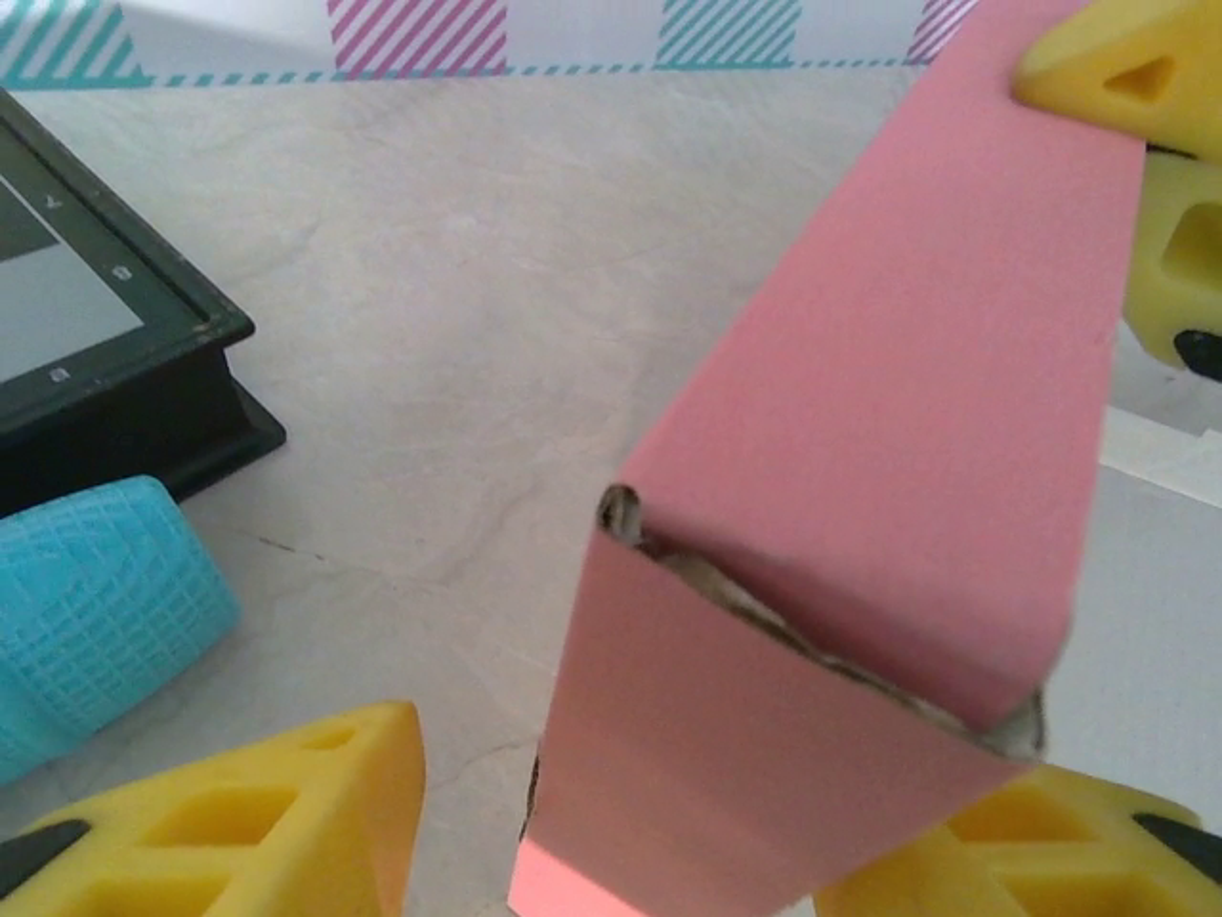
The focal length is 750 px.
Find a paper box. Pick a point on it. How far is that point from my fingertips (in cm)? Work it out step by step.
Where the fingertips would meet: pixel (606, 744), depth ≈ 9.3 cm
Paper box: pixel (821, 612), depth ≈ 4.7 cm
Forward = object depth − fingertip depth = 4.7 − 9.3 = -4.6 cm
Right of the fingertips ≈ 1.3 cm
Down from the fingertips ≈ -2.6 cm
Straight-line distance = √(forward² + right² + down²) = √((-4.6)² + 1.3² + (-2.6)²) = 5.4 cm
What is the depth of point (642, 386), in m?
0.239
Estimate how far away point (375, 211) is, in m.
0.285
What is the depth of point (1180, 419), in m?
0.264
